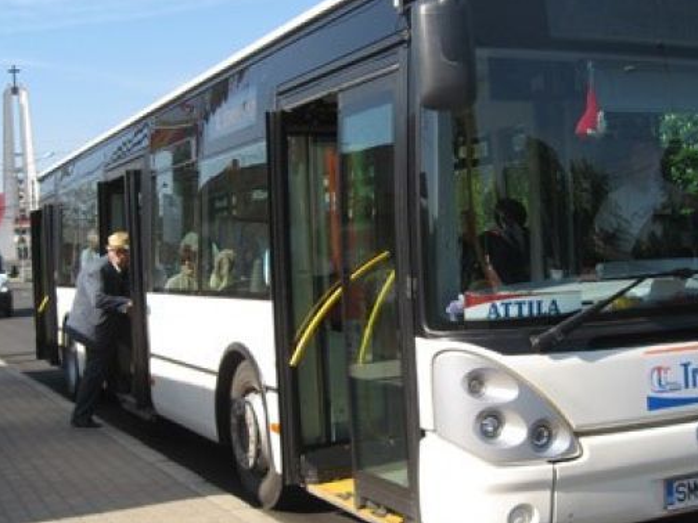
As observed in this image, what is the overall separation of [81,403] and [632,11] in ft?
23.3

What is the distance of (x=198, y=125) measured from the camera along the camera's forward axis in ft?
25.5

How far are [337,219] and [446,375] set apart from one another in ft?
4.96

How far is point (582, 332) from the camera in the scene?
14.6ft

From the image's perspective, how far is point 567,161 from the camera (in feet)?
15.0

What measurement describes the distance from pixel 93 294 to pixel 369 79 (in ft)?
18.2

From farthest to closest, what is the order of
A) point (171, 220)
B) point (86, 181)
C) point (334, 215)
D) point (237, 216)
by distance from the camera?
point (86, 181) > point (171, 220) > point (237, 216) > point (334, 215)

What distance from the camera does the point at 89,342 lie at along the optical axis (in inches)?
396

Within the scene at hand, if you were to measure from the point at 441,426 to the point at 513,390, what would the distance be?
1.15 feet

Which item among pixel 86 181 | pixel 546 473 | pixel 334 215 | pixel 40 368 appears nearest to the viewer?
pixel 546 473

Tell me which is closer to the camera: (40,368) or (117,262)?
(117,262)

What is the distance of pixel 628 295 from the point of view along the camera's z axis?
4.54m

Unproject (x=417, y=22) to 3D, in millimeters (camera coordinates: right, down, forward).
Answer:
(283, -988, 4351)

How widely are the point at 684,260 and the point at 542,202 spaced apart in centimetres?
75

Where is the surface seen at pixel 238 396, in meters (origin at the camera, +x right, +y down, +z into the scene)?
(-0.72, 0.88, 6.95)

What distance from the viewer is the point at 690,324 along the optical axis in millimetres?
4642

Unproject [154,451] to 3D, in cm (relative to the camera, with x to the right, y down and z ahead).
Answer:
(-155, 152, 857)

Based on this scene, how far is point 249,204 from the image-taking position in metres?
6.71

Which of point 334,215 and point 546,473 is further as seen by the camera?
point 334,215

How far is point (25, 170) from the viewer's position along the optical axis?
3070 inches

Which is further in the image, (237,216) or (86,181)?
(86,181)

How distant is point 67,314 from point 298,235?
6995mm

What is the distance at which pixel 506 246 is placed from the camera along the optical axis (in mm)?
4473
